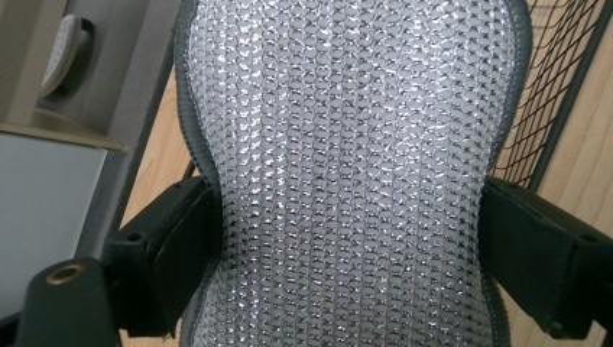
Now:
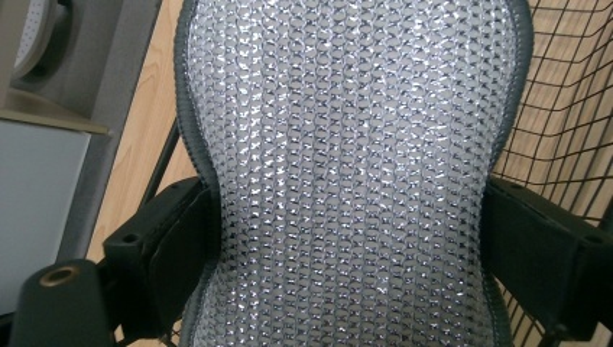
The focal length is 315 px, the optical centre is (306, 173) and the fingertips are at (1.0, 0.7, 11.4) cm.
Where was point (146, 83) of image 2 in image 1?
[168, 104]
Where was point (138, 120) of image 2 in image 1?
[158, 136]
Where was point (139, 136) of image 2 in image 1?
[159, 150]
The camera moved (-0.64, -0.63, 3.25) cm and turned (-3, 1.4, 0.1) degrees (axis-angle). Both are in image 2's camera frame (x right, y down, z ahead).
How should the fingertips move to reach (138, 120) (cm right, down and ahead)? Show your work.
Same point in image 1: (158, 136)
Lens distortion: small
Corrected for the turn = (158, 136) rotated by (3, -1.4, -0.1) degrees = (147, 119)
Parallax in x = 147 - 138 = 9 px, too small to triangulate
Estimated depth ≈ 30.1 cm
Right of the camera ≈ -16.3 cm
Down from the camera ≈ -5.1 cm
From the fingertips = (right, down, depth) - fingertips = (-16.3, -5.1, 30.1) - (1.0, 0.7, 11.4) = (-17.3, -5.8, 18.7) cm
Between the fingers? no
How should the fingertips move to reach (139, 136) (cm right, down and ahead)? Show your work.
Same point in image 1: (159, 150)
Lens distortion: small
Corrected for the turn = (159, 150) rotated by (3, -1.4, -0.1) degrees = (149, 133)
Parallax in x = 149 - 139 = 10 px
Pixels from centre = 149 - 306 = -157 px
Depth = (focal length · move right - pixels from centre · move ahead) / parallax = (315 · (-0.64) - (-157) · 3.25) / 10 = (-201.6 - (-510.25)) / 10 = 308.65 / 10 = 30.9 cm
Right of the camera ≈ -16.6 cm
Down from the camera ≈ -3.7 cm
From the fingertips = (right, down, depth) - fingertips = (-16.6, -3.7, 30.9) - (1.0, 0.7, 11.4) = (-17.6, -4.4, 19.5) cm
Between the fingers? no
